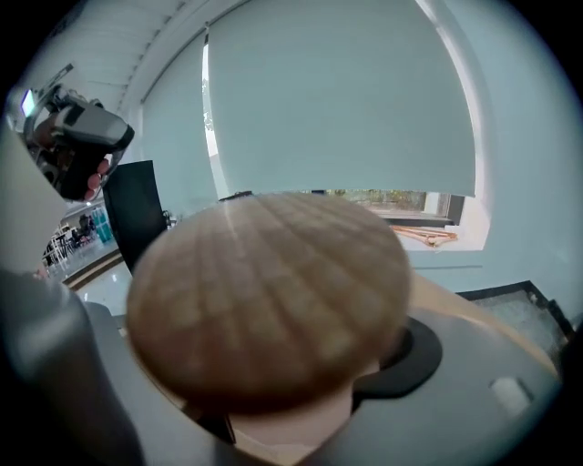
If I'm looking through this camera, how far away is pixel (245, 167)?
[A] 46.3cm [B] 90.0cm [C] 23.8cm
B
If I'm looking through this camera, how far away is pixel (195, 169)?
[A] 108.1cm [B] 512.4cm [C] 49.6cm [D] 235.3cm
A
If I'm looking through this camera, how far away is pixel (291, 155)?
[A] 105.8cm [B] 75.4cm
B
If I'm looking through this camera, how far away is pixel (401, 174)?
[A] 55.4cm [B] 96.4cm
A
